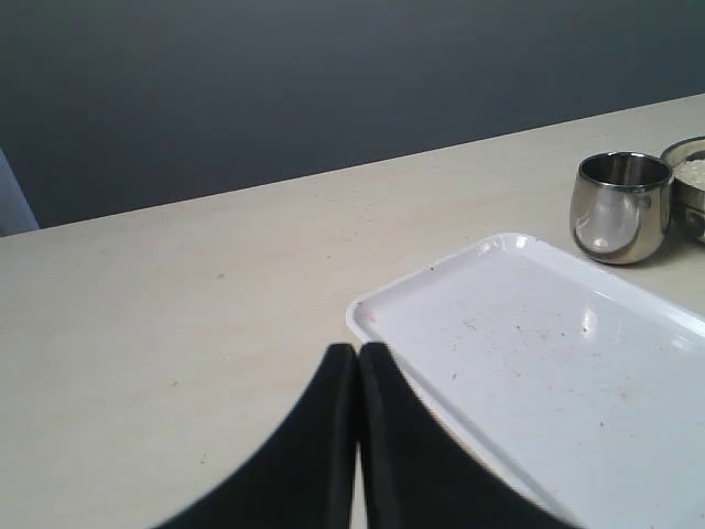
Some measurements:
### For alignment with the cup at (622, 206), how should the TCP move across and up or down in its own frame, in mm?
right by 218 / down by 57

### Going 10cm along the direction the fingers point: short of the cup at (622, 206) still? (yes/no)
yes

